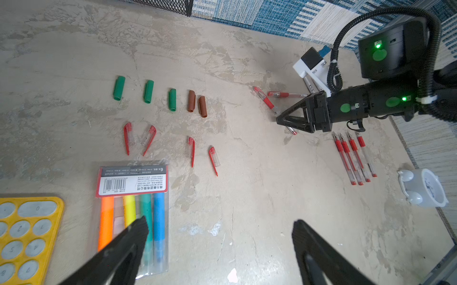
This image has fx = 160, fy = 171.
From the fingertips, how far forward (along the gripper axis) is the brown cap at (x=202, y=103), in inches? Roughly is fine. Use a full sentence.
The gripper's remaining advance to be level with the brown cap at (x=202, y=103) is 10 in.

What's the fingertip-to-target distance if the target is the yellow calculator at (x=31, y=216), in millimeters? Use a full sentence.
The Euclidean distance from the gripper fingertips to the yellow calculator at (x=31, y=216) is 245 mm.

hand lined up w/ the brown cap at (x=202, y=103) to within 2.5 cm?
no

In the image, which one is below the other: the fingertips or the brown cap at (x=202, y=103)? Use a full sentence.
In the image, the fingertips are below the brown cap at (x=202, y=103).

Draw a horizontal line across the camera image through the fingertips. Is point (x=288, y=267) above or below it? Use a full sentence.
Point (x=288, y=267) appears below the fingertips in the camera image.

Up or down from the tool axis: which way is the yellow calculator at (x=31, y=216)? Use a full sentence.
For pointing at the yellow calculator at (x=31, y=216), the required vertical shift in the gripper's own frame is down.

